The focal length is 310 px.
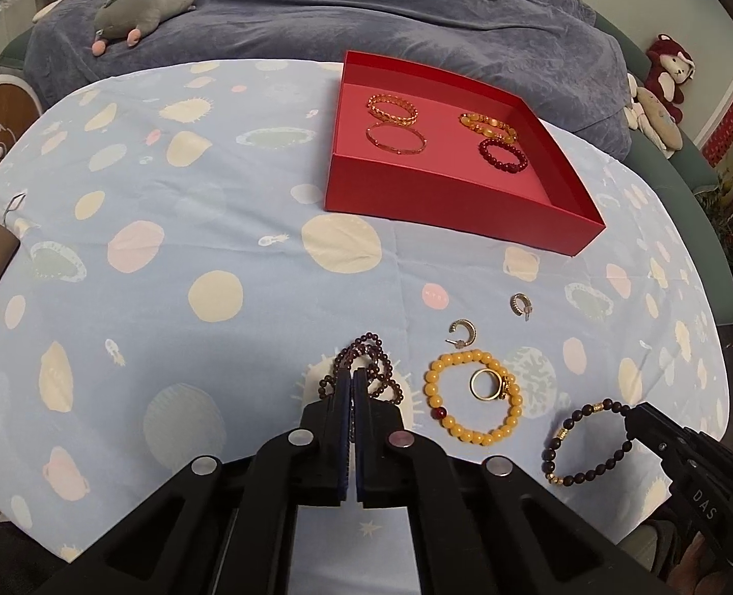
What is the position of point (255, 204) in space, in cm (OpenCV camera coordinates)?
(-7.9, -6.7, 20.8)

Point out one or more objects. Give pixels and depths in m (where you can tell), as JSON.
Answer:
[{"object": "tablecloth", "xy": [158, 249], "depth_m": 0.177}, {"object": "dark red bead strand", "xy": [372, 368]}]

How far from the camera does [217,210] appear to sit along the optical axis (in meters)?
0.20

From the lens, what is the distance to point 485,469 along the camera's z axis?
0.207 ft

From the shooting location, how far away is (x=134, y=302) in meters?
0.16

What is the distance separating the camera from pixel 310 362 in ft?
0.55

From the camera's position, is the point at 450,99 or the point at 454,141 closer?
the point at 454,141

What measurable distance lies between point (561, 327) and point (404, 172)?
0.17 m

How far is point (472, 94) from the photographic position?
33.4cm

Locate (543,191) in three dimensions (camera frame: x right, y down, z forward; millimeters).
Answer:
(200, -117, 298)

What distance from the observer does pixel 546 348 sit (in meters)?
0.20

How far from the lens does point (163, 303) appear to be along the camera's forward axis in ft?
0.53

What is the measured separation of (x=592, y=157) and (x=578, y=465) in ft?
1.67

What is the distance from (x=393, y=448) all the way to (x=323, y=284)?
131mm

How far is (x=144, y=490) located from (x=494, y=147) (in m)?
0.44

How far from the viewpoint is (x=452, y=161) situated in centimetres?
28.2

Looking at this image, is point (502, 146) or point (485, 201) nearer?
point (485, 201)

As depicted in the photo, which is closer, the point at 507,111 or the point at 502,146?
the point at 502,146
